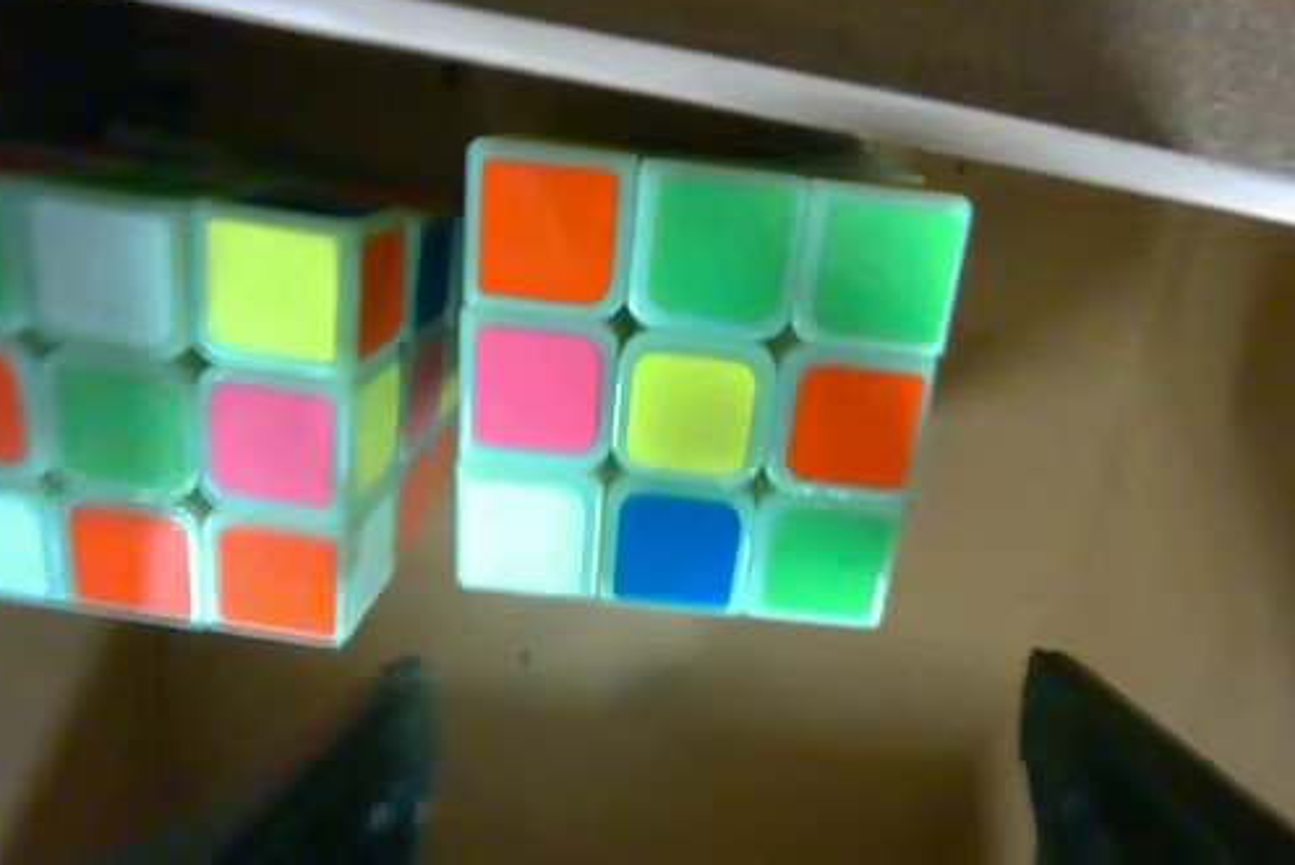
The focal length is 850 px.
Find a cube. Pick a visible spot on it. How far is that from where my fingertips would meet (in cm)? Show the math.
Where the fingertips would meet: at (703, 703), depth ≈ 9.5 cm
Cube: at (883, 233), depth ≈ 9.6 cm
Forward = object depth − fingertip depth = 9.6 − 9.5 = 0.1 cm
Right of the fingertips ≈ 2.1 cm
Down from the fingertips ≈ -5.3 cm
Straight-line distance = √(forward² + right² + down²) = √(0.1² + 2.1² + (-5.3)²) = 5.7 cm
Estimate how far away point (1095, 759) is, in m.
0.075
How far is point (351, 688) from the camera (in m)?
0.185
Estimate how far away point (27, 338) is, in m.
0.100
